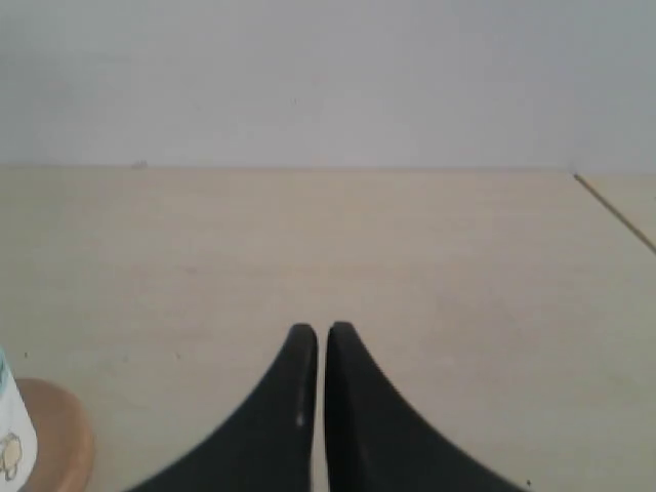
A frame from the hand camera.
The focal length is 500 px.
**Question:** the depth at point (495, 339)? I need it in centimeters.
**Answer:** In camera coordinates, point (495, 339) has a depth of 41.1 centimeters.

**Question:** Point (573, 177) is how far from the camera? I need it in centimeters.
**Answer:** Relative to the camera, point (573, 177) sits at a depth of 70.3 centimeters.

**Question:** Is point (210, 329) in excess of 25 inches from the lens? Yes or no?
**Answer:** no

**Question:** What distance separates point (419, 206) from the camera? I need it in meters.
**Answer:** The distance between the lens and point (419, 206) is 0.618 meters.

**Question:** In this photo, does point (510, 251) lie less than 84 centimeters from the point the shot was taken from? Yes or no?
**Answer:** yes

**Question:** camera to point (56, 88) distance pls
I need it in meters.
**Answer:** The range from the camera to point (56, 88) is 0.642 meters.

